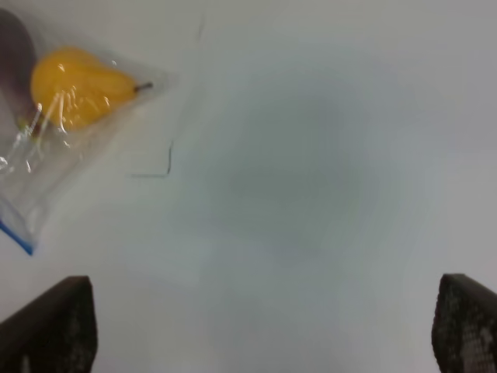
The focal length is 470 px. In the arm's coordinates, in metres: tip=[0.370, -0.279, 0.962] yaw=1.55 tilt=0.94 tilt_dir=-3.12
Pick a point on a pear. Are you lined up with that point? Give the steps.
Pear: at (73, 92)
Where the gripper would land if it went straight down: below the picture
Offset right in the picture ≈ -0.188 m
Offset up in the picture ≈ 0.291 m
Picture right, in the arm's axes = (cos(yaw), sin(yaw)) = (cos(1.55), sin(1.55)) = (0.021, 1.000)
Picture up, in the arm's axes = (-sin(yaw), cos(yaw)) = (-1.000, 0.021)
Move = offset right * picture right + offset up * picture up = -0.188 * (0.021, 1.000) + 0.291 * (-1.000, 0.021) = (-0.295, -0.182) m
Goal = tip + move = (0.370, -0.279) + (-0.295, -0.182) = (0.075, -0.461) m
Distance to move = sqrt((-0.295)^2 + (-0.182)^2) = 0.347 m
Lined up (within 0.02 m)? 0.347 >= 0.02, so no
